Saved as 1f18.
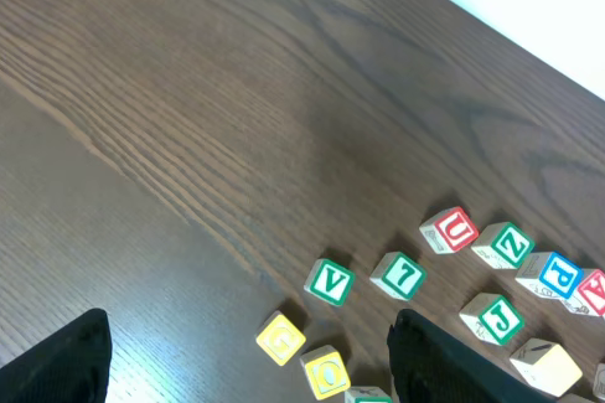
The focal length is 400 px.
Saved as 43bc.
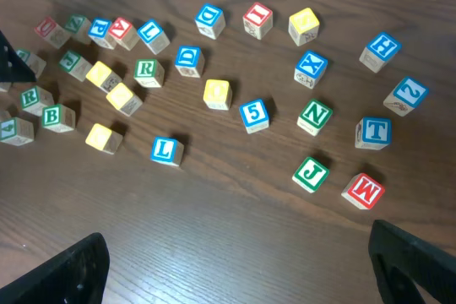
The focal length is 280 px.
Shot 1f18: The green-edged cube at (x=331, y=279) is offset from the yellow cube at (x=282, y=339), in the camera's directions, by 42 millimeters right, 46 millimeters up and 9 millimeters forward.
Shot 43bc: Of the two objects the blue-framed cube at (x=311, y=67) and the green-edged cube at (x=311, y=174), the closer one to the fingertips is the green-edged cube.
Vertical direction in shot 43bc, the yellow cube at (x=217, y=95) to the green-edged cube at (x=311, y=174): down.
